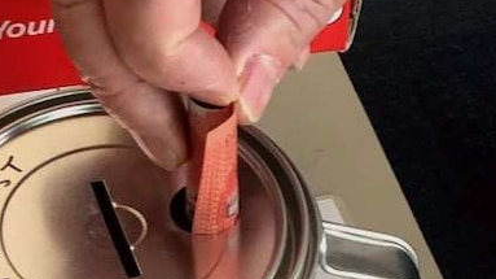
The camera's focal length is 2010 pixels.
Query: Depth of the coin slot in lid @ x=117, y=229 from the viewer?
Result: 0.519 metres
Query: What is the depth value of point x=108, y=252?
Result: 0.513 metres
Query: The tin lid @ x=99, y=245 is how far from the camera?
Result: 0.513 metres
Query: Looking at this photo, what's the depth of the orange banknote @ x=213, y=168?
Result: 0.505 metres
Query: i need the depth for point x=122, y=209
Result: 0.526 metres
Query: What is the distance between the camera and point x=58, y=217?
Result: 0.518 metres
